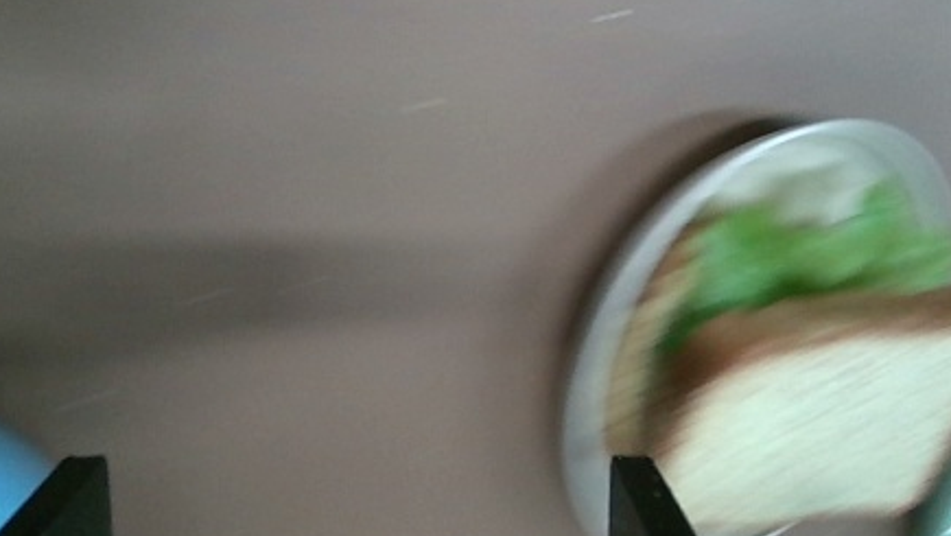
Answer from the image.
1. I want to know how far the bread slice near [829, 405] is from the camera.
It's 0.332 m away.
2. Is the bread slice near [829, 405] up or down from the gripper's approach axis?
It's down in the gripper's frame.
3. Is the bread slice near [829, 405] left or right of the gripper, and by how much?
0.173 m to the right, more or less.
